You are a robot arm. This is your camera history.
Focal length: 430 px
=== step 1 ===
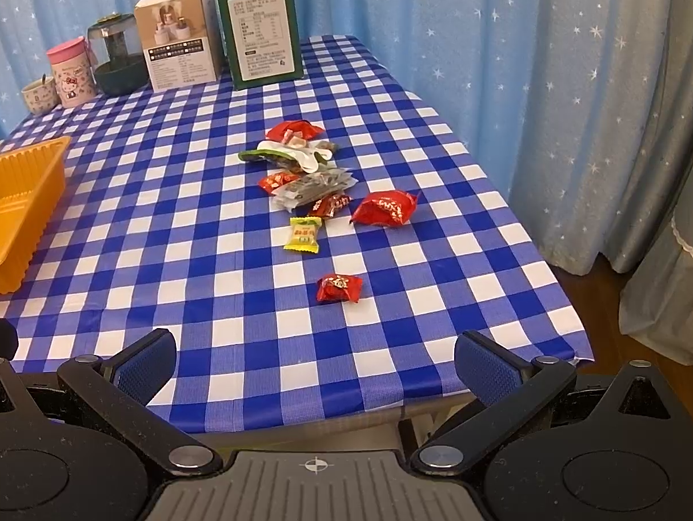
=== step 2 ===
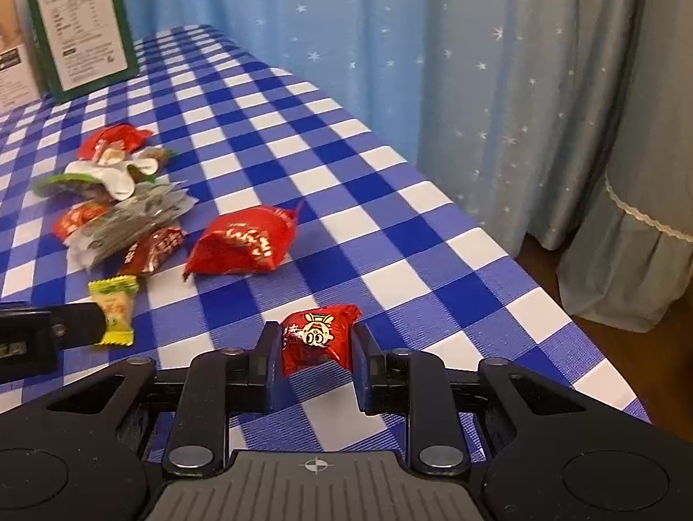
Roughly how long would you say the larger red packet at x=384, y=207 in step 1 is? Best guess, 2.2 inches.
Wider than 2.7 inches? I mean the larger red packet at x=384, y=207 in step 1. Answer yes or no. No
